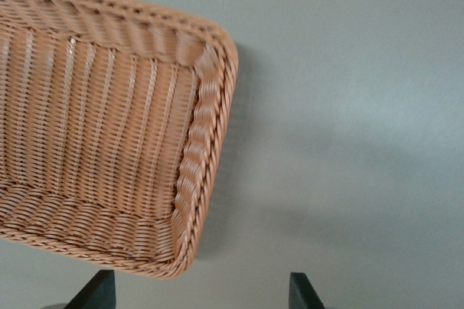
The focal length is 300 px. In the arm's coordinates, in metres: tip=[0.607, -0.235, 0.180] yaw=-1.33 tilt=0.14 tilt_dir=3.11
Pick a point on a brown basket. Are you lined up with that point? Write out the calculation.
Brown basket: pixel (89, 142)
Where the gripper would land: (218, 195)
Error right in the picture ≈ -0.140 m
Error up in the picture ≈ 0.063 m
Picture right, in the arm's axes = (cos(yaw), sin(yaw)) = (cos(-1.33), sin(-1.33)) = (0.238, -0.971)
Picture up, in the arm's axes = (-sin(yaw), cos(yaw)) = (0.971, 0.238)
Move = error right * picture right + error up * picture up = -0.140 * (0.238, -0.971) + 0.063 * (0.971, 0.238) = (0.028, 0.151) m
Goal = tip + move = (0.607, -0.235) + (0.028, 0.151) = (0.635, -0.084) m
Distance to move = sqrt(0.028^2 + 0.151^2) = 0.154 m
Lined up (within 0.02 m)? 0.154 >= 0.02, so no
